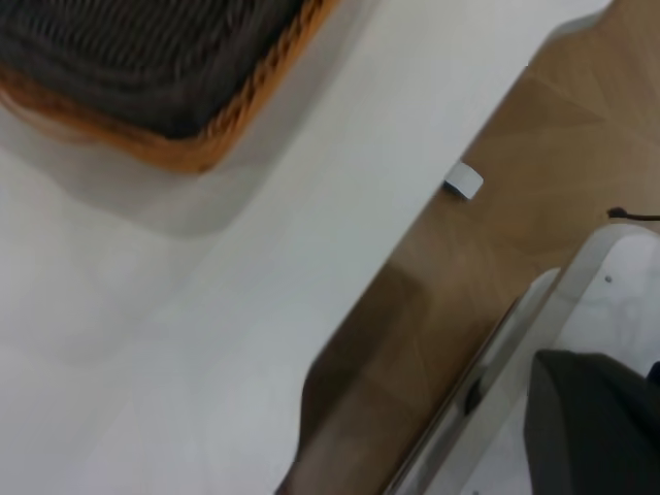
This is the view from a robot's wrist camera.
What is the distance between the brown wooden floor near (536,155) and the small white block near (464,179), measured point to point? Reply in plain English.
=> The vector from the brown wooden floor near (536,155) to the small white block near (464,179) has a length of 18.6 centimetres.
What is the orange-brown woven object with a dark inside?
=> It looks like a wicker basket.
depth of the brown wooden floor near (536,155) relative to the point at (56,217), how much more
Reply in plain English.
=> Compared with the point at (56,217), the brown wooden floor near (536,155) is farther from the lens by 102.3 centimetres.
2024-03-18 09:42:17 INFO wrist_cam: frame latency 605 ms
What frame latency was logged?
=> The logged frame latency was 605 ms.
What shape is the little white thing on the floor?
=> It looks like a small box-shaped block.
distance from camera to the small white block near (464,179)? Reply in plain English.
=> The small white block near (464,179) is at a depth of 139.5 centimetres.
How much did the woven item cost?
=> Can't tell from the photo.
